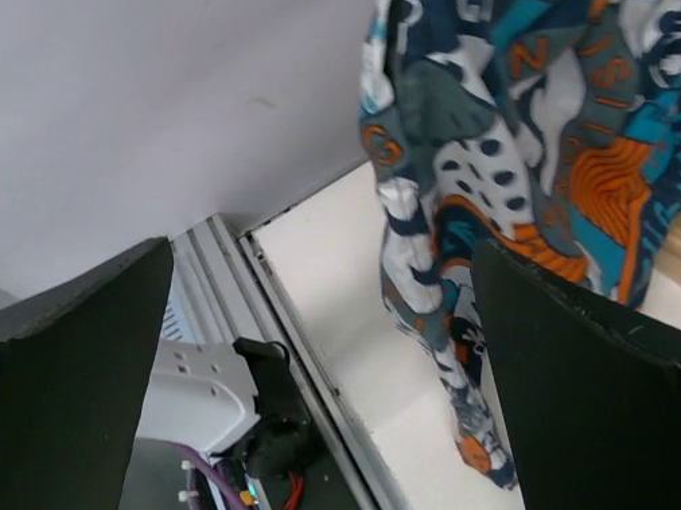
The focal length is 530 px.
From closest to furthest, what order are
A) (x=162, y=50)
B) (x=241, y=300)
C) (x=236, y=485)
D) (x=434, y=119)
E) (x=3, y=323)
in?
1. (x=3, y=323)
2. (x=434, y=119)
3. (x=236, y=485)
4. (x=162, y=50)
5. (x=241, y=300)

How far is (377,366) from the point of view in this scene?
1.748 feet

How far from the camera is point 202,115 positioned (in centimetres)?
55.3

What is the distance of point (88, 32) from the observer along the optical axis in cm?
44.2

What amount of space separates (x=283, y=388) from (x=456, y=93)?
11.16 inches

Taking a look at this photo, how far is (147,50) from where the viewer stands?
478mm

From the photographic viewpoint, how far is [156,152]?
559 mm

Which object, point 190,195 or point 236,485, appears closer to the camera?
point 236,485

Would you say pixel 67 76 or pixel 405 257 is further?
pixel 67 76

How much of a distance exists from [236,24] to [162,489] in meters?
0.464

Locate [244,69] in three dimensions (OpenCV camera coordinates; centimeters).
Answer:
(-10.0, -19.6, 53.9)

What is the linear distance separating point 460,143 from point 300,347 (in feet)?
1.253

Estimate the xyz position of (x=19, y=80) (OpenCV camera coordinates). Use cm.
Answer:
(-28.3, -15.4, 44.4)

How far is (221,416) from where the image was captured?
13.60 inches

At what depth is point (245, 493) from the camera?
39.0 centimetres

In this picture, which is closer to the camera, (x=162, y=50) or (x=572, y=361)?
(x=572, y=361)

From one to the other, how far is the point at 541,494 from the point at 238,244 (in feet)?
1.903

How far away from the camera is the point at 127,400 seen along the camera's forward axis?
0.119 meters

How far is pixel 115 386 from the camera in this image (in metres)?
0.112

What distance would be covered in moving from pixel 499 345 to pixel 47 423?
101 millimetres

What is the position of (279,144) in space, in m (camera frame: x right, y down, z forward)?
(-0.073, -0.135, 0.629)

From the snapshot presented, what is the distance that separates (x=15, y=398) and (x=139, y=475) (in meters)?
0.531

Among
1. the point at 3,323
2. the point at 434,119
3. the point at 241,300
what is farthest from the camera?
the point at 241,300
